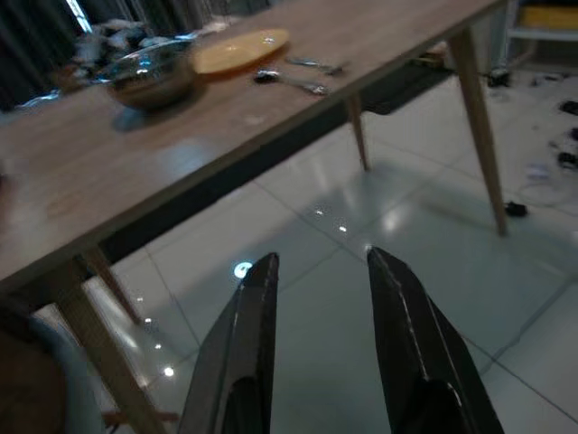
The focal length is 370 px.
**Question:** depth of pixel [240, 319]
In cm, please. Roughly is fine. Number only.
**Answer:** 8

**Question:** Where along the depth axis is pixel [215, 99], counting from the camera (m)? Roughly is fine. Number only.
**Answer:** 0.53

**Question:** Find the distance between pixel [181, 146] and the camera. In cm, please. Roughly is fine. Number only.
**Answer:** 44

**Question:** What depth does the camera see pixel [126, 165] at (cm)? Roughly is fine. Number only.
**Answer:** 43

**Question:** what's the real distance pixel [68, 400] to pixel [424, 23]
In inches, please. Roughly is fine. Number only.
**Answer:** 29

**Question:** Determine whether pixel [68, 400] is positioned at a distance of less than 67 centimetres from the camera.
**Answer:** Yes.

